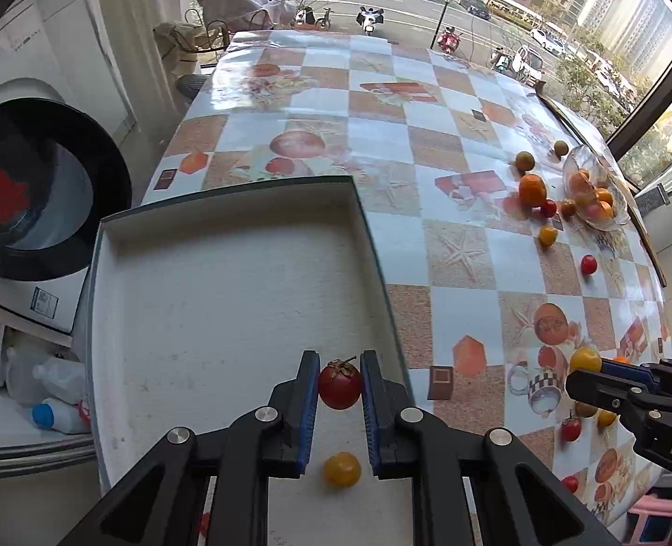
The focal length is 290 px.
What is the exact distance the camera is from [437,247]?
23.4 centimetres

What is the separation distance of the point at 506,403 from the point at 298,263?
0.663 ft

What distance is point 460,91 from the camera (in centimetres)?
34.6

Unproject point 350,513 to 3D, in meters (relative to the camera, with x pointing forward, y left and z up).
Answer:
(0.146, -0.009, -0.163)

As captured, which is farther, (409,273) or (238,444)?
(409,273)

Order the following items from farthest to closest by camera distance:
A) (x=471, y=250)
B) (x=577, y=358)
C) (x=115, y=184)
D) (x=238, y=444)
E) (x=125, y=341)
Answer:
(x=115, y=184) > (x=471, y=250) > (x=125, y=341) > (x=577, y=358) > (x=238, y=444)

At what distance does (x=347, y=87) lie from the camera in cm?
31.2

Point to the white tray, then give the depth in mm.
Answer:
(225, 293), 197 mm

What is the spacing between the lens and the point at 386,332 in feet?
0.588

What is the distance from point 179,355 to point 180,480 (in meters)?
0.151

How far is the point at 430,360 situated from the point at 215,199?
20.0 cm

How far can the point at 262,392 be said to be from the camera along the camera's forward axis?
174 mm

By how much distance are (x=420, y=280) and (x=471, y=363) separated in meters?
0.077

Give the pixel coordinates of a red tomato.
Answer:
(339, 386)

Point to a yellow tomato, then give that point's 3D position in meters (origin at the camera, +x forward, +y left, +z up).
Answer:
(342, 468), at (0.146, -0.004, -0.118)

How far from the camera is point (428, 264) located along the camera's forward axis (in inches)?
8.95

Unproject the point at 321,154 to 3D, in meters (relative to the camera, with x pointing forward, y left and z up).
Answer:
(0.260, 0.014, 0.113)

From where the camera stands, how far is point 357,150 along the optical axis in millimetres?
267

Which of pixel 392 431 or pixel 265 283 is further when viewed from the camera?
pixel 265 283

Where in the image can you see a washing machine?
(24, 190)

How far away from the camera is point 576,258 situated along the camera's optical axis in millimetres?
252
